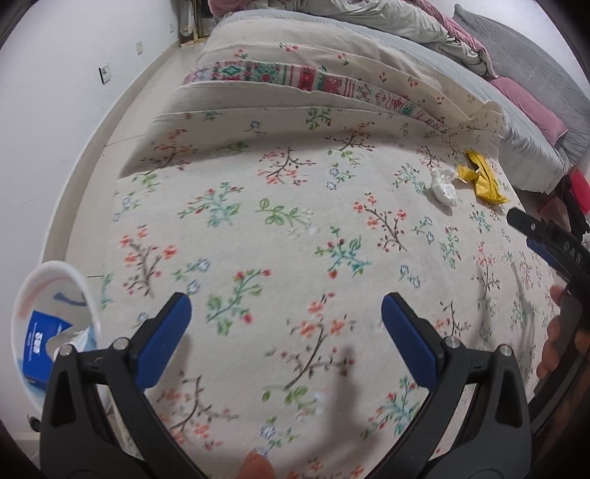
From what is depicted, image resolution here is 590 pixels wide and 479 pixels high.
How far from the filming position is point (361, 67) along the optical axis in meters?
0.179

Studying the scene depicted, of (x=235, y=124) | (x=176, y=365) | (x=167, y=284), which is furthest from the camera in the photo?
(x=235, y=124)

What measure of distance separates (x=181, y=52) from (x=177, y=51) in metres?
0.118

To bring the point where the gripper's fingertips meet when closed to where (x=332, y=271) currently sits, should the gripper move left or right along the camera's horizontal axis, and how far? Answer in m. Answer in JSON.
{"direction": "right", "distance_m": 0.034}

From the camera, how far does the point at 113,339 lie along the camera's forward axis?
0.116 metres

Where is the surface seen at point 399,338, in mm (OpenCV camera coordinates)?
(51, 48, 84)

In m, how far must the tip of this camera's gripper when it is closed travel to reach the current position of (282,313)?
0.022

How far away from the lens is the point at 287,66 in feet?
0.539

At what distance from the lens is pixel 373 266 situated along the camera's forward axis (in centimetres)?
16.4

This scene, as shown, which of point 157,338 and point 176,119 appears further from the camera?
point 176,119

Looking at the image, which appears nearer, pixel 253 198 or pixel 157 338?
pixel 157 338

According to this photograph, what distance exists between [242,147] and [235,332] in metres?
0.167

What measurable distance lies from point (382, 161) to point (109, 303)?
290 millimetres

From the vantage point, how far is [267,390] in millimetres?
116

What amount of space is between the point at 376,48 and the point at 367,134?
0.356 feet

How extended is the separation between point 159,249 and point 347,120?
0.717 feet

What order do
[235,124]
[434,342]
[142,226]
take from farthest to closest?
[235,124] → [142,226] → [434,342]

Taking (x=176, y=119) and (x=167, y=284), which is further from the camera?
(x=176, y=119)

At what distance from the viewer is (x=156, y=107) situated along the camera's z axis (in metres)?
0.842

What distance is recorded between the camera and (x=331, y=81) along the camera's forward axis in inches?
7.13

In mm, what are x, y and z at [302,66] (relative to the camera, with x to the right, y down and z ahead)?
(15, -151, 167)

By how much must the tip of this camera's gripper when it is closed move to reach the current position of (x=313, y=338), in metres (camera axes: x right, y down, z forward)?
(0.019, 0.034, 0.005)

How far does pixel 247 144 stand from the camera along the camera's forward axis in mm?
210

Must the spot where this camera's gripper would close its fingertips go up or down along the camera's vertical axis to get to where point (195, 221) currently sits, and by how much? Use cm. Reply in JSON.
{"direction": "up", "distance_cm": 4.3}

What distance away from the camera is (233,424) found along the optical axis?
0.331 ft

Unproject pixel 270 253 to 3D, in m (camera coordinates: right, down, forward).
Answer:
(-0.011, 0.015, 0.163)

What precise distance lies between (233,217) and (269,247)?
0.038 meters
